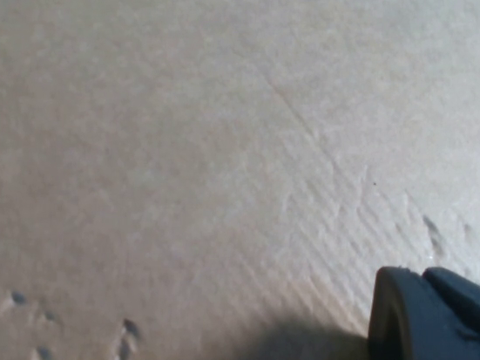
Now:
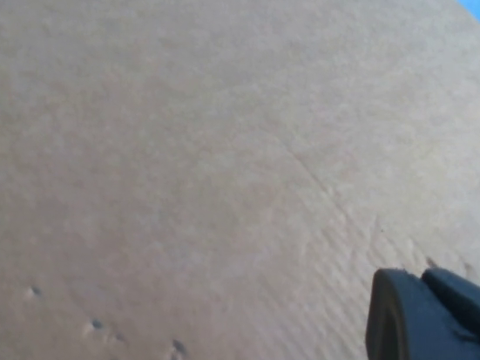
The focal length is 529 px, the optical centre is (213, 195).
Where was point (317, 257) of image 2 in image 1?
[301, 213]
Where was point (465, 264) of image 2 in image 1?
[464, 225]
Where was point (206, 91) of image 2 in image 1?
[168, 0]
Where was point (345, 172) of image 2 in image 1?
[333, 111]
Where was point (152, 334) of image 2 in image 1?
[93, 311]
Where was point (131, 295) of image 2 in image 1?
[65, 260]
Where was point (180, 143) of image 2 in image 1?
[134, 63]
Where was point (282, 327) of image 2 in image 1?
[260, 300]
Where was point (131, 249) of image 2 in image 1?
[68, 199]
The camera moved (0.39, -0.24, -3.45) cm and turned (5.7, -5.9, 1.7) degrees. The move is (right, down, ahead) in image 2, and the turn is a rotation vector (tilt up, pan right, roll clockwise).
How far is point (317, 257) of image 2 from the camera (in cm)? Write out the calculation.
Same point in image 1: (301, 213)
Lens distortion: small
With the camera's turn undone = (301, 213) rotated by (-5.7, 5.9, -1.7) degrees = (360, 264)
Parallax in x = 360 - 317 = 43 px
Pixels from centre = 360 - 213 = 147 px
Depth = (focal length * move right - pixels from centre * move ahead) / parallax = (529 * 0.39 - 147 * (-3.45)) / 43 = (206.31 - (-507.15)) / 43 = 713.46 / 43 = 16.6 cm
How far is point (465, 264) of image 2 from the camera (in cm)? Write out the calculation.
Same point in image 1: (464, 225)
Lens distortion: small
With the camera's turn undone = (464, 225) rotated by (-5.7, 5.9, -1.7) degrees = (539, 273)
Parallax in x = 539 - 465 = 74 px
Pixels from centre = 539 - 213 = 326 px
Depth = (focal length * move right - pixels from centre * move ahead) / parallax = (529 * 0.39 - 326 * (-3.45)) / 74 = (206.31 - (-1124.7)) / 74 = 1331.01 / 74 = 18.0 cm
